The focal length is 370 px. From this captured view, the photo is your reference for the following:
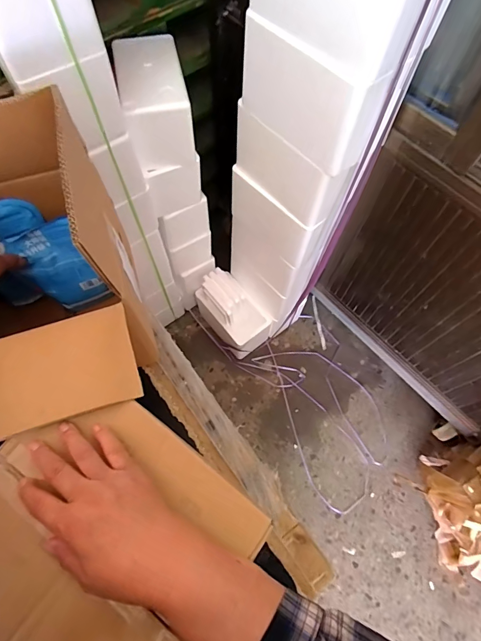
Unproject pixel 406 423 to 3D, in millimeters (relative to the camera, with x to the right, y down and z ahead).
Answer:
(612, 382, 1383)

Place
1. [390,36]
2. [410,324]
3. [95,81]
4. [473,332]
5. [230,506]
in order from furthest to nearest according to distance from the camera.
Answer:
[410,324], [473,332], [95,81], [390,36], [230,506]

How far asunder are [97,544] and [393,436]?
1.31 m

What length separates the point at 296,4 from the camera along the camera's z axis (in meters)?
0.62

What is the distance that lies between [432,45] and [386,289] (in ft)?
1.96

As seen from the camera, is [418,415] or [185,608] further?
[418,415]

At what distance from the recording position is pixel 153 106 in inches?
29.38

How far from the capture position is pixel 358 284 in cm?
115.0

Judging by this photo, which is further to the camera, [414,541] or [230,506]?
[414,541]

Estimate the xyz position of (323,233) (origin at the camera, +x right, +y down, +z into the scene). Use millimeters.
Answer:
(221, -234, 985)

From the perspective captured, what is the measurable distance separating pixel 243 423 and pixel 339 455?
36.5 centimetres

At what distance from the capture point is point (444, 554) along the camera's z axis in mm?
1217

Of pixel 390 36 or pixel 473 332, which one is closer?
pixel 390 36

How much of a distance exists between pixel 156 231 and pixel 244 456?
2.098 ft

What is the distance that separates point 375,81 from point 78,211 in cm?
49.9

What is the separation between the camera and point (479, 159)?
0.69 meters

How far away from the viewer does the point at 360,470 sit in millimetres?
1335

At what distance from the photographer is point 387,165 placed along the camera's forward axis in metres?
0.81

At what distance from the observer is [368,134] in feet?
2.26

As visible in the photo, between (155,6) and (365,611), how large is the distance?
178.3 centimetres

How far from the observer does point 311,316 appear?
1556mm

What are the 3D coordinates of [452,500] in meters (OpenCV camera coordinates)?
(0.614, 0.520, 1.090)

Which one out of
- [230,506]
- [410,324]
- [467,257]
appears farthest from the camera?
[410,324]
